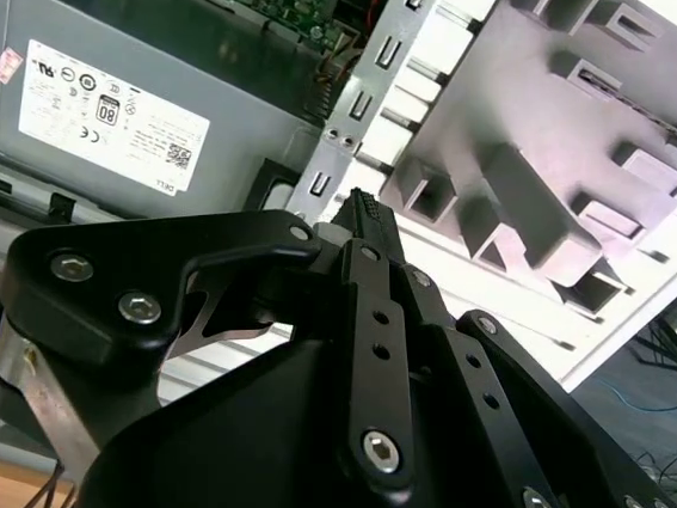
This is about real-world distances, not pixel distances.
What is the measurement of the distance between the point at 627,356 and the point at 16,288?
1.87 m

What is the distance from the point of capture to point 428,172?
0.36 m

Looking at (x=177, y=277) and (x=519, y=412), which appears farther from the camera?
(x=519, y=412)

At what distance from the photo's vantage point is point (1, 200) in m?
0.21

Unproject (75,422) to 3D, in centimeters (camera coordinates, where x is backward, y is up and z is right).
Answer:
(-6.8, -2.5, -3.8)

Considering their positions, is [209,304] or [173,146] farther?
[173,146]

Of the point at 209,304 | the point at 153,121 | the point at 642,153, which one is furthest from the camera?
the point at 642,153

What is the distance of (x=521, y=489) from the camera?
0.07 metres

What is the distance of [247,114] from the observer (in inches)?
7.93

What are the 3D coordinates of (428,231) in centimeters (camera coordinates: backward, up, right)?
(-40.8, 2.0, 7.7)

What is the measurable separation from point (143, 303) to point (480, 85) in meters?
0.32

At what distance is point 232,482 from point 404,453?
2.4 centimetres

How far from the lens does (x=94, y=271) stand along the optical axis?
77 millimetres

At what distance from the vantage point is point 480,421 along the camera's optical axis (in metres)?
0.08

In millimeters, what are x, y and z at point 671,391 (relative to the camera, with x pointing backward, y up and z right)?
(-1687, -488, 1184)

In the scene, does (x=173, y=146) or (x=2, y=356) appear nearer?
(x=2, y=356)

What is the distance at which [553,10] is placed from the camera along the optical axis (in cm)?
29.7

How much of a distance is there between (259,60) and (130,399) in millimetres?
213

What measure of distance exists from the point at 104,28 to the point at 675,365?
1.92 meters

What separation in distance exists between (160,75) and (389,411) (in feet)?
0.58

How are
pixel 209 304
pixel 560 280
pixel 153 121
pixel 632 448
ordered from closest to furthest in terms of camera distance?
pixel 209 304
pixel 153 121
pixel 560 280
pixel 632 448

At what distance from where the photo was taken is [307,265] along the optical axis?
11.6 cm

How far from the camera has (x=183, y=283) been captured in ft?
0.28
